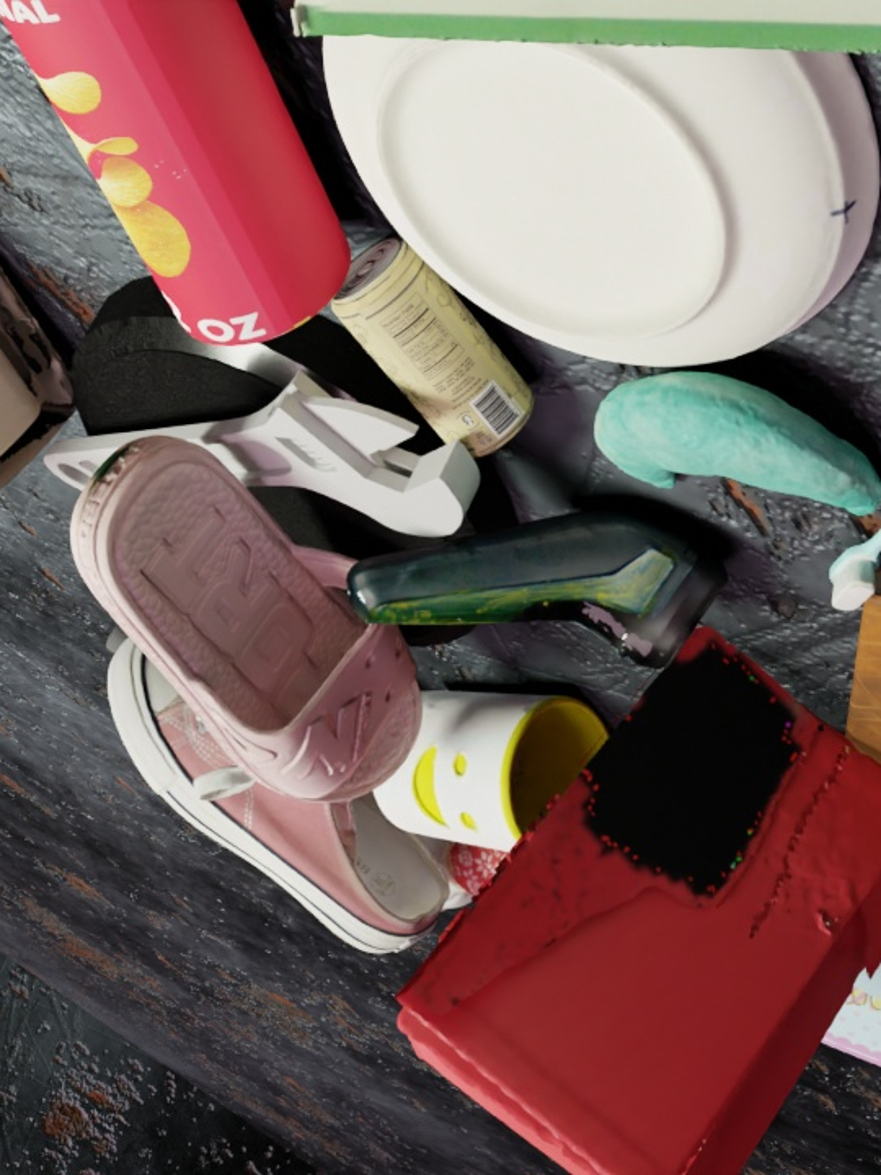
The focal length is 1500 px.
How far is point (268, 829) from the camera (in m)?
0.790
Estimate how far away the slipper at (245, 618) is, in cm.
65.0
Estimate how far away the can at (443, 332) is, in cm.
55.1
